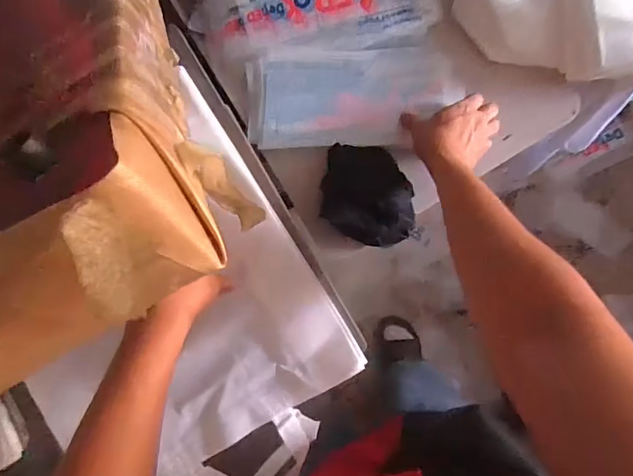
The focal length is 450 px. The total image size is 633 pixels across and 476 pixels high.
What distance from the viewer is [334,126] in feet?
2.040

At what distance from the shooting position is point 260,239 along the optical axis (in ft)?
1.674

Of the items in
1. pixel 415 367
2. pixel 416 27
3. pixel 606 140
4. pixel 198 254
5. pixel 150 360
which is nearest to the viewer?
pixel 198 254

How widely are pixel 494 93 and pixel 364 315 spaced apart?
866 millimetres

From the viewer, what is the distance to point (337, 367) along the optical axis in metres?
0.485

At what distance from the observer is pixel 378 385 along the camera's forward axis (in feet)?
4.076

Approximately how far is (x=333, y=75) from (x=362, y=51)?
50mm

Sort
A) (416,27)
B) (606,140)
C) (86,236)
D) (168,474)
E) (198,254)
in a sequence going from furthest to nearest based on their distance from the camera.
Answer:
1. (606,140)
2. (416,27)
3. (168,474)
4. (198,254)
5. (86,236)

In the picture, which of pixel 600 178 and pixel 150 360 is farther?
pixel 600 178

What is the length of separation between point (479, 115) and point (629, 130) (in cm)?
104.2

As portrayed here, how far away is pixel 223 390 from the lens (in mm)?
499

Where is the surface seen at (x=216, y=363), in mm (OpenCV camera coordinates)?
(-111, 140, 500)

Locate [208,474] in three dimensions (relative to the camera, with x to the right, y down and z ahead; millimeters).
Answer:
(-128, 281, 534)

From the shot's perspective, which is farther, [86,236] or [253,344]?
[253,344]

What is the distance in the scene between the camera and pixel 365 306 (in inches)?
52.88

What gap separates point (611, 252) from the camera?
1279mm

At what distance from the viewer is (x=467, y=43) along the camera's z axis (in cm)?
59.5

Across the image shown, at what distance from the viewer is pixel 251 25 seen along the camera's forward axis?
0.622 metres

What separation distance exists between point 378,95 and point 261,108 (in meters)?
0.162

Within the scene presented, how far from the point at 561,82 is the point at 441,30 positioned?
169 millimetres

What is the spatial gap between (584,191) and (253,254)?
1.137m

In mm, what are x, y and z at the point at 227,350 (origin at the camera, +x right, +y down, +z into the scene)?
(-99, 125, 500)

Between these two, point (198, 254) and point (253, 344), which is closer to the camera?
point (198, 254)
